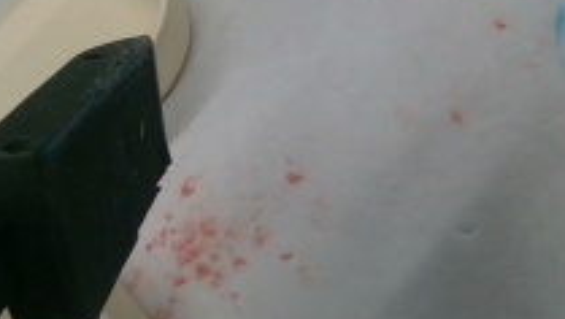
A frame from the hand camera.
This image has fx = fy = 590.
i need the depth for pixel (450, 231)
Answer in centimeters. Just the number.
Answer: 14
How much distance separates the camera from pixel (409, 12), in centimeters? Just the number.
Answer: 16
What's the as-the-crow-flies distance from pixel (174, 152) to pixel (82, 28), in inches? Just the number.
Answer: 3
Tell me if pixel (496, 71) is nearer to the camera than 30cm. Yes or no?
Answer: yes
